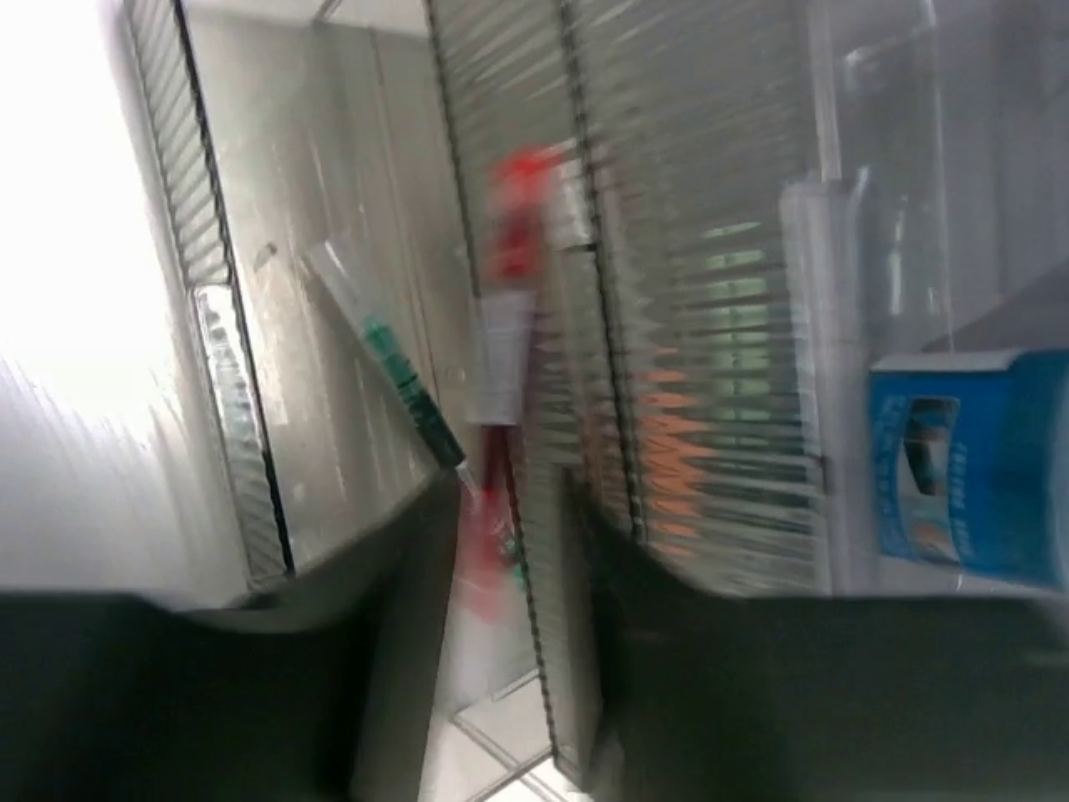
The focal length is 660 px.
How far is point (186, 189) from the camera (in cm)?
18.8
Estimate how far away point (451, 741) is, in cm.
24.7
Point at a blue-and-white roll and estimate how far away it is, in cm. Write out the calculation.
Position in the image: (969, 468)
Edges: (968, 353), (968, 572)
Span in the image = 572 - 353 = 219 px
True span: about 6.1 cm
Distance = focal length * true span / span in the image = 660 * 6.1 / 219 = 18.4 cm
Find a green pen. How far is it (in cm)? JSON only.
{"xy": [401, 376], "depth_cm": 21.3}
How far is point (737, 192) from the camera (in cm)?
11.1
